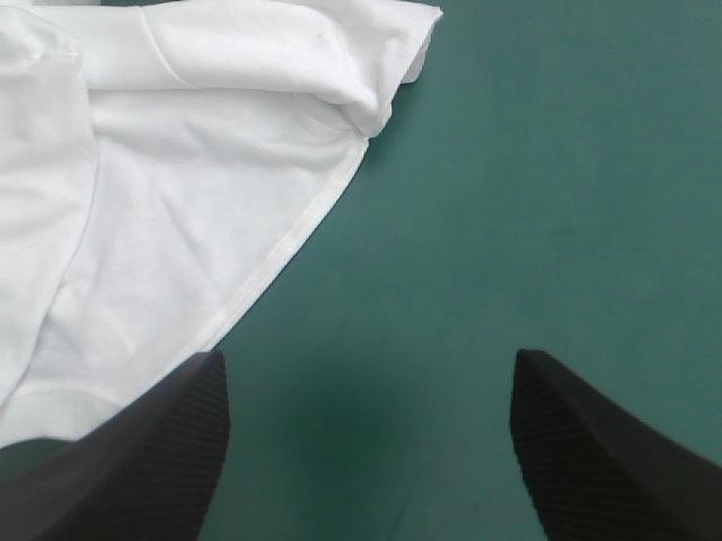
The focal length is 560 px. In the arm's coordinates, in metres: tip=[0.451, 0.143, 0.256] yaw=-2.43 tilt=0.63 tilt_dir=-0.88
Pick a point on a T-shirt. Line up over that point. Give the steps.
T-shirt: at (182, 138)
Spot straight below the gripper: (354, 394)
Offset right in the picture ≈ -0.096 m
Offset up in the picture ≈ 0.133 m
Picture right, in the arm's axes = (cos(yaw), sin(yaw)) = (cos(-2.43), sin(-2.43)) = (-0.757, -0.653)
Picture up, in the arm's axes = (-sin(yaw), cos(yaw)) = (0.653, -0.757)
Move = offset right × picture right + offset up × picture up = -0.096 × (-0.757, -0.653) + 0.133 × (0.653, -0.757) = (0.160, -0.038) m
Goal = tip + move = (0.451, 0.143) + (0.160, -0.038) = (0.611, 0.105) m
Distance to move = √(0.160² + (-0.038)²) = 0.164 m
Lined up already (within 0.02 m)? 0.164 ≥ 0.02, so no
